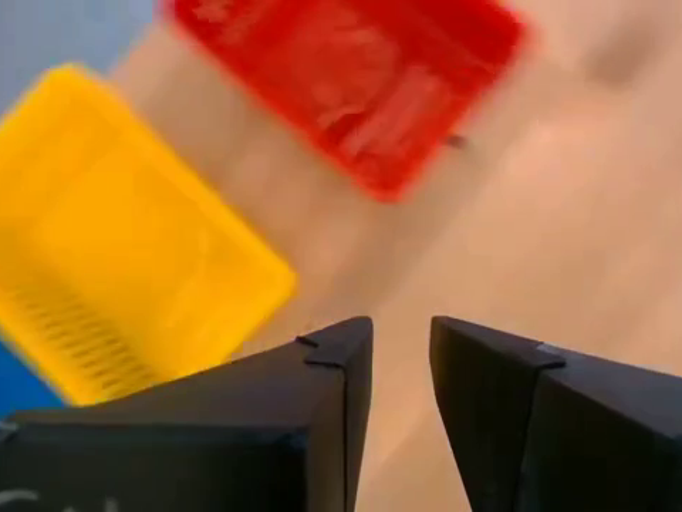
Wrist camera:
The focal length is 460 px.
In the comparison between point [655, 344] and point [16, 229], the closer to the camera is point [16, 229].
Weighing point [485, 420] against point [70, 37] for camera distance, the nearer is point [485, 420].
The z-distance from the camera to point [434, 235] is 43 cm.
